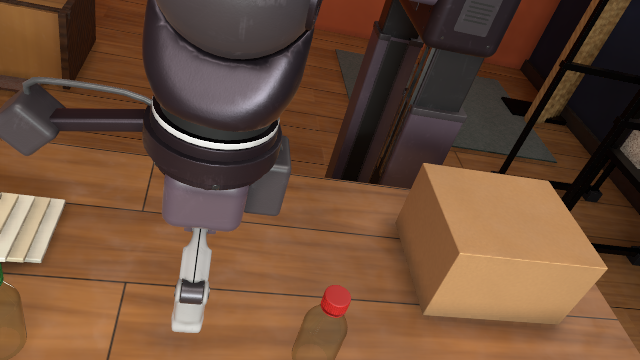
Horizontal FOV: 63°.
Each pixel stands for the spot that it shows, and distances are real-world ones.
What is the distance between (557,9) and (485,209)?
3460 mm

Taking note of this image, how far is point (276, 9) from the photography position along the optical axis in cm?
19.5

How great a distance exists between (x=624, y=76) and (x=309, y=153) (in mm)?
1431

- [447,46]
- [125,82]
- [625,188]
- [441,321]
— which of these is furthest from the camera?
[625,188]

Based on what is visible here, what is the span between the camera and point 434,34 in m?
0.92

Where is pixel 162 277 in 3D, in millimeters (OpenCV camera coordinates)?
(-219, 135, 720)

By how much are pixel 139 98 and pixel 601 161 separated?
2.42 m

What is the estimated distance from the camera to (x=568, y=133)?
331.7 centimetres

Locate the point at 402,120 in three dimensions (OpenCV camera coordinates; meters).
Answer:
(0.172, -0.124, 1.081)

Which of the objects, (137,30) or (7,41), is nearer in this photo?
(7,41)

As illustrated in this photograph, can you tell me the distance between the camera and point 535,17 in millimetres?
3723

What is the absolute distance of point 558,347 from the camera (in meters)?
0.80

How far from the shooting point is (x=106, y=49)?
2707 mm

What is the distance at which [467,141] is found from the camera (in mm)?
2875

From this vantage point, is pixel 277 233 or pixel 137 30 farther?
pixel 137 30

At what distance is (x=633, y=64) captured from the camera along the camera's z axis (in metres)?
2.96

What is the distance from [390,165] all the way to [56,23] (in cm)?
174.4

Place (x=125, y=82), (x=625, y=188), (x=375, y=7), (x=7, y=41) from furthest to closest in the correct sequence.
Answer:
(x=375, y=7), (x=625, y=188), (x=125, y=82), (x=7, y=41)

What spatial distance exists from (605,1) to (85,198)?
6.775 ft

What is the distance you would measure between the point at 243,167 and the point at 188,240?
571 millimetres

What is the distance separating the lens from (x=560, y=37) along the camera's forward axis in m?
3.61

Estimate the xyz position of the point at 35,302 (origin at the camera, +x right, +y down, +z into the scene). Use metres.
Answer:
(-0.354, 0.152, 0.644)

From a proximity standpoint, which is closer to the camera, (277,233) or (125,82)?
(277,233)
